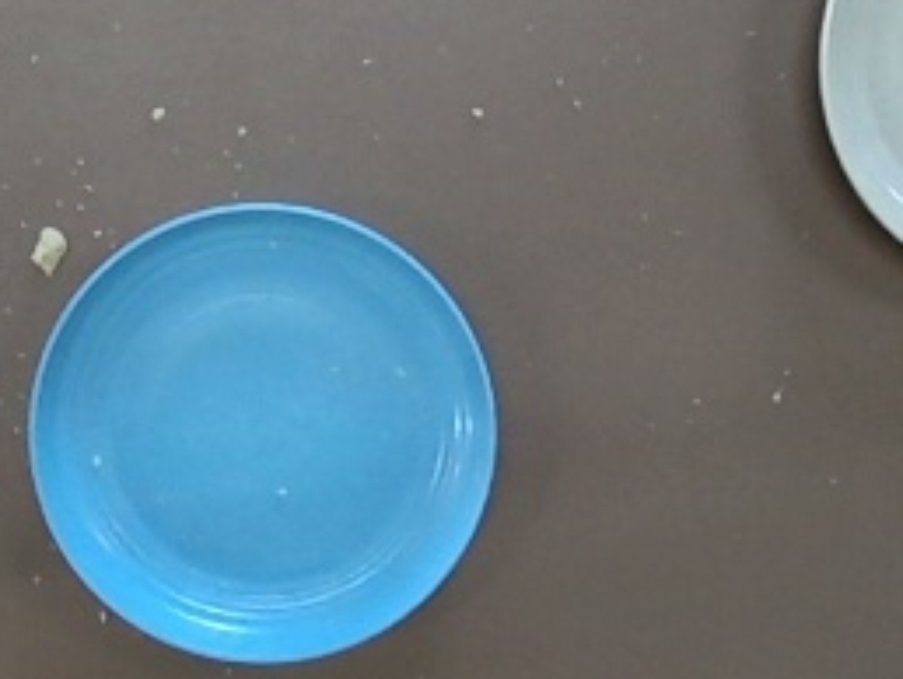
Determine the physical width of the blue plate. Report lengths in mm. Tell me briefly.
About 196 mm.
Depth of the blue plate from the viewer (mm)? Tell me briefly.
Close to 590 mm.
